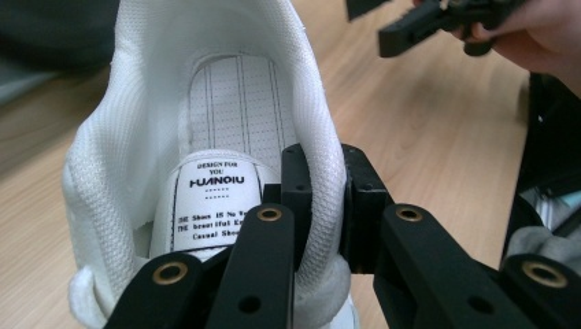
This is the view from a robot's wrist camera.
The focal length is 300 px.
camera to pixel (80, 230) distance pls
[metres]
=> 0.086
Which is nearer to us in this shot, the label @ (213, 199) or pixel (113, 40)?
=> label @ (213, 199)
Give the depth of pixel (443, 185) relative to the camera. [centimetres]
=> 27.8
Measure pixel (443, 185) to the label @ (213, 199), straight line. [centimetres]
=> 23.9
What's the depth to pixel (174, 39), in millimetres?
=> 142
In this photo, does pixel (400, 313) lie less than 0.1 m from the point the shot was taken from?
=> Yes.
